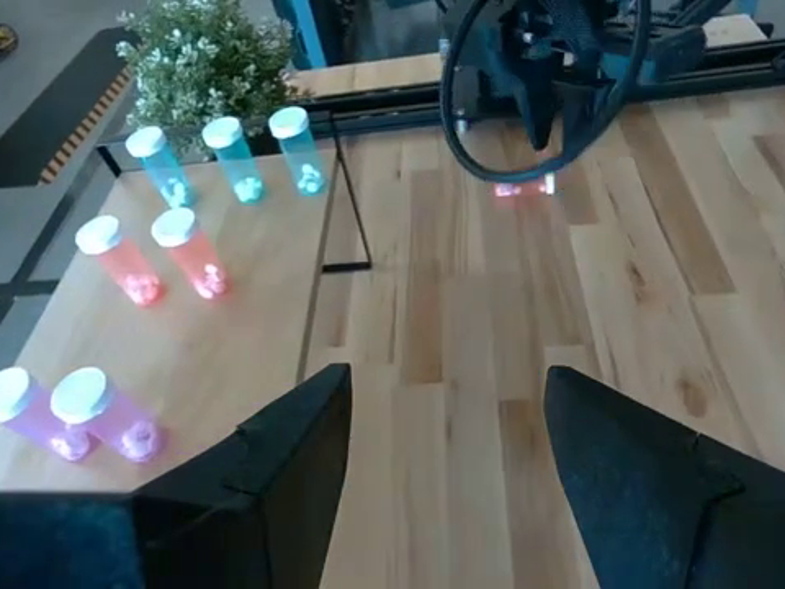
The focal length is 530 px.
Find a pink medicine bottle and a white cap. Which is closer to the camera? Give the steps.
Pink medicine bottle: at (180, 236), depth ~ 30.8 cm
White cap: at (82, 395), depth ~ 24.3 cm
Depths: 24.3 < 30.8
Closer: white cap
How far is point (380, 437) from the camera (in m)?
0.434
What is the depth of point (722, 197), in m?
0.535
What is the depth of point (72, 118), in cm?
254.7
